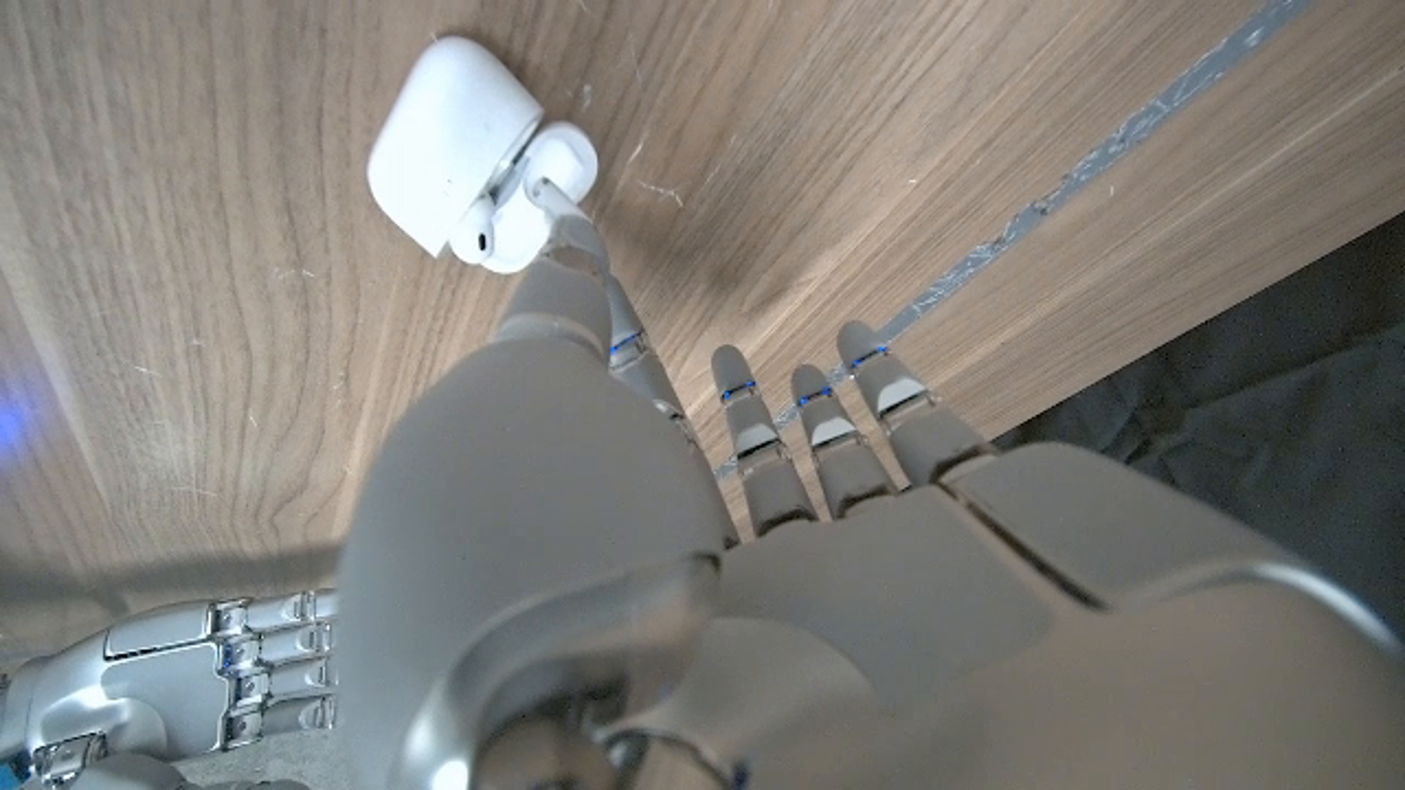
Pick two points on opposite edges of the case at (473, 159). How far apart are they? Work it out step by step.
Real size ~ 5.6 cm
Endpoints: (408, 235), (530, 94)
Apparent size = sqrt((530 - 408)**2 + (235 - 94)**2) = 186 px
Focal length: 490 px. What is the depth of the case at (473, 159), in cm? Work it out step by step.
Depth = focal length * real size / apparent size = 490 * 5.6 / 186 = 14.8 cm
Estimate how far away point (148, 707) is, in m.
0.293
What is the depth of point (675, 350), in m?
0.268
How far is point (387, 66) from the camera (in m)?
0.139
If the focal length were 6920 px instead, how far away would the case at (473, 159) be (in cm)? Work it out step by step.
Depth = focal length * real size / apparent size = 6920 * 5.6 / 186 = 208.3 cm
